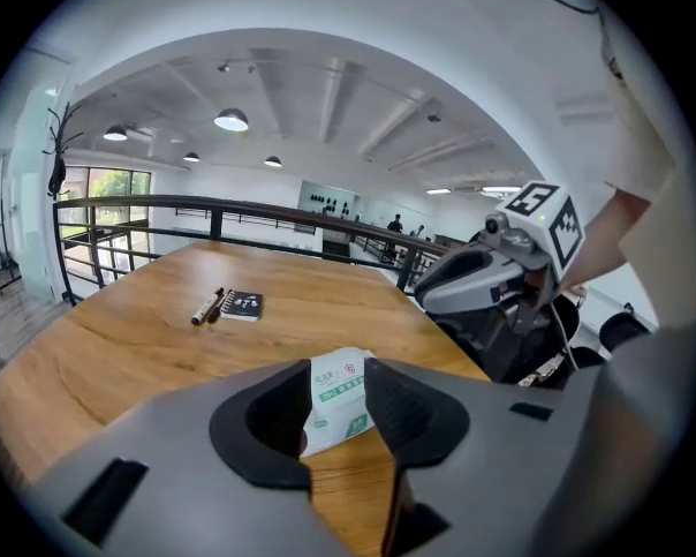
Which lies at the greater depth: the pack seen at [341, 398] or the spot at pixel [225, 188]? the spot at pixel [225, 188]
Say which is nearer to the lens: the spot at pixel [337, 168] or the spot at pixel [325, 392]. the spot at pixel [325, 392]
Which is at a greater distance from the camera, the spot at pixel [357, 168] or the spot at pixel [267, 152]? the spot at pixel [357, 168]
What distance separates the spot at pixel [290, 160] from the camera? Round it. 18 feet
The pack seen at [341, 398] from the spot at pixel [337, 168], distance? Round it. 24 feet
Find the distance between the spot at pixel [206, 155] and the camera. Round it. 15 feet
